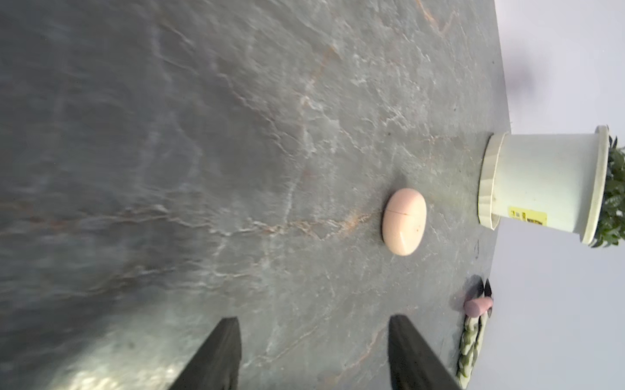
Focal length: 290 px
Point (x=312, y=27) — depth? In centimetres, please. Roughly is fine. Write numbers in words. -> Fourteen centimetres.
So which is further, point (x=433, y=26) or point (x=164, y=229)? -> Point (x=433, y=26).
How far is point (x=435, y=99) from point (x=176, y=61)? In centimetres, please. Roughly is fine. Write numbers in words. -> Twenty-five centimetres.
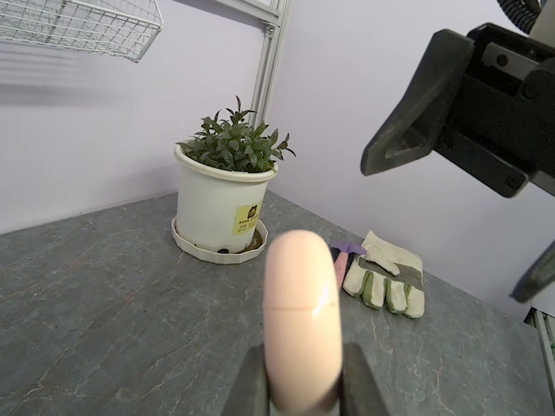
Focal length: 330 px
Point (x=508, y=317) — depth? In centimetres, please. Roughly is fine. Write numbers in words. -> Fifty-nine centimetres.
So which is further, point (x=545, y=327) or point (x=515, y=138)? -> Point (x=545, y=327).
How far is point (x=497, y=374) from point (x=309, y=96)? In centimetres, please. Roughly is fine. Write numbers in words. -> Sixty-four centimetres.
